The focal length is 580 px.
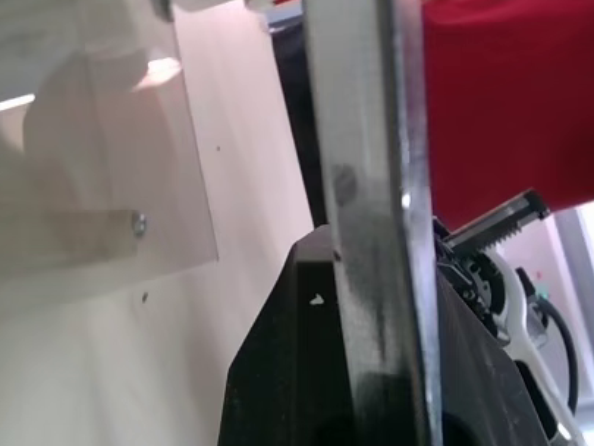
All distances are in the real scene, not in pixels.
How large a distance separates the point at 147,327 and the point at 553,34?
2.498 feet

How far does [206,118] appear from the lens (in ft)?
1.263

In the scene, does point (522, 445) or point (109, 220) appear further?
point (109, 220)

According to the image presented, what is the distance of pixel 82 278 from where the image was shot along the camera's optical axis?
8.62 inches

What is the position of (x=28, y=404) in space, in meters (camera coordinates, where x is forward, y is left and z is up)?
(0.180, 0.083, -0.056)

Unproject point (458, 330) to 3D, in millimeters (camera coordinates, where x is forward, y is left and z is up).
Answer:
(71, -20, -13)

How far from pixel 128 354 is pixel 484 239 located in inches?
6.34

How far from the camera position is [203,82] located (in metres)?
0.395

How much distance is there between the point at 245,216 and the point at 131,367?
0.210 metres

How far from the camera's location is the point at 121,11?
0.293 m

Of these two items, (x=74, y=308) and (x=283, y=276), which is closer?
(x=283, y=276)

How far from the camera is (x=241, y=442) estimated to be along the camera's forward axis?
0.203 ft

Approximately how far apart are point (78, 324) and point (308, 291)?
16.0 cm

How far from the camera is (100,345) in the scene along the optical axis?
8.83 inches

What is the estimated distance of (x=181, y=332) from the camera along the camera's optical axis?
0.954 ft

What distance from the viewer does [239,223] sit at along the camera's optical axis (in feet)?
1.373

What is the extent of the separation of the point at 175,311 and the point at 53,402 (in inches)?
3.94

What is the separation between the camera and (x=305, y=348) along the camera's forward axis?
69 millimetres

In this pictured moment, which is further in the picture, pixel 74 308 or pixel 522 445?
pixel 74 308

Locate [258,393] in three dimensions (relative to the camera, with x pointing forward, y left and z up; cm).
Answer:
(6.5, 0.4, -1.9)

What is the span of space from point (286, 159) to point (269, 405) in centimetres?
66.7
